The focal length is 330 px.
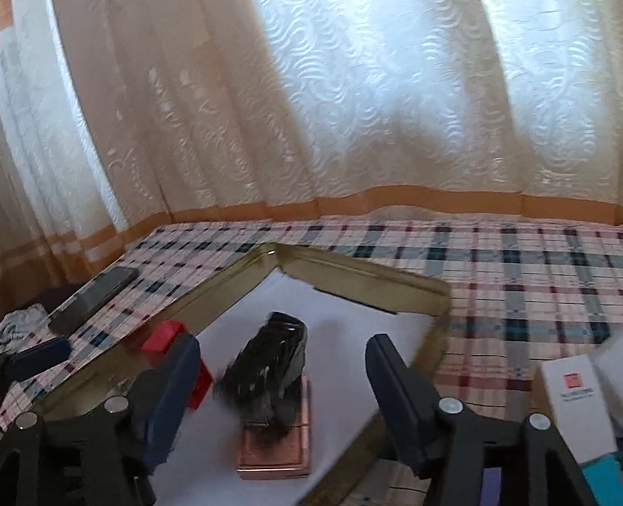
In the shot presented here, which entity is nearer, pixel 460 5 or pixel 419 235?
pixel 460 5

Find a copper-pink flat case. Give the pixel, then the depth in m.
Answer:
[277, 452], 0.160 m

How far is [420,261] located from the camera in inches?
13.05

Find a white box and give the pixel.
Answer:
(576, 414)

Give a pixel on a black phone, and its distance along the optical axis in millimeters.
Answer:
(94, 300), 384 millimeters

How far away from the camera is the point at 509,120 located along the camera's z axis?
296 mm

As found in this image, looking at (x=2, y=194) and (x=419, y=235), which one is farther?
(x=2, y=194)

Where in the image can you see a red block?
[166, 338]

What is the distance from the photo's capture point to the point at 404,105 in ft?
1.176

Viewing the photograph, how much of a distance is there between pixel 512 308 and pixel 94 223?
31.44 inches

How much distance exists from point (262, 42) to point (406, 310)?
34.0cm

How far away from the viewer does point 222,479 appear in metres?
0.160

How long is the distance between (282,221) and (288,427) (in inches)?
13.99

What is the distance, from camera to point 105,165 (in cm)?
53.0

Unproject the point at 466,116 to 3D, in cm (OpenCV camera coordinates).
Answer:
(17.6, -15.0, 31.4)

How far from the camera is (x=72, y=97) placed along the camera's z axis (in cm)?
45.7

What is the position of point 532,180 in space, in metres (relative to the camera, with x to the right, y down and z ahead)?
(0.271, -0.087, 0.326)

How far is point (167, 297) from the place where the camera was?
0.372 meters

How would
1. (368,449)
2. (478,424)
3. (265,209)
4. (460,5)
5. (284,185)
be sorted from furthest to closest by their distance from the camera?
(265,209)
(284,185)
(460,5)
(368,449)
(478,424)

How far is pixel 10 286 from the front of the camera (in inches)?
31.90

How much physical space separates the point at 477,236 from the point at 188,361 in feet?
1.132
